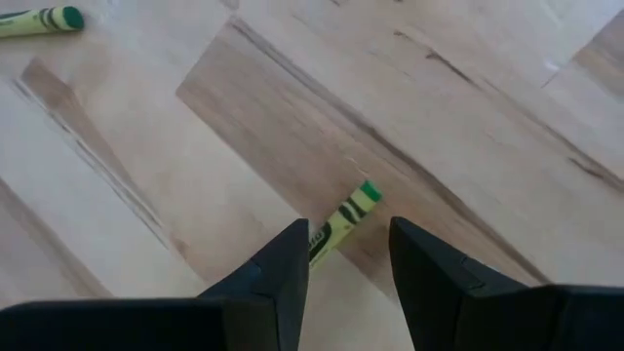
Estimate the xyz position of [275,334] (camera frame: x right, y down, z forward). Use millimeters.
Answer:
(-8, 30, 60)

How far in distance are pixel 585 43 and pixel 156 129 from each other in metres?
0.154

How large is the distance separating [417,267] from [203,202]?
0.087 meters

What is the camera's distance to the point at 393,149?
111 millimetres

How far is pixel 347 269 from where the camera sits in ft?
0.387

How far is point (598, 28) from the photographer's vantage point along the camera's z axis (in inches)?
3.80

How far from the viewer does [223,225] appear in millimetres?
126

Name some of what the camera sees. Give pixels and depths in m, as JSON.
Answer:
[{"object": "green crayon", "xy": [343, 219], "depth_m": 0.112}]

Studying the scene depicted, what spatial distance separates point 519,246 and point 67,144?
0.606 ft

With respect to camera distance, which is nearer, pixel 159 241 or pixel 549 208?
pixel 549 208

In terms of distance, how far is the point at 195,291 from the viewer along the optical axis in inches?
5.16

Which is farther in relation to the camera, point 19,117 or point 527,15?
point 19,117

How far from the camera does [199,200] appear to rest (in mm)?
127

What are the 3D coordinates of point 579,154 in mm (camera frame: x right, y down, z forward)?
(84, -7, 100)

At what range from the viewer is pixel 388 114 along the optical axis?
0.363ft

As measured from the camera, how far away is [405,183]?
112 millimetres

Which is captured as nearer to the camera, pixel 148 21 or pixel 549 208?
pixel 549 208
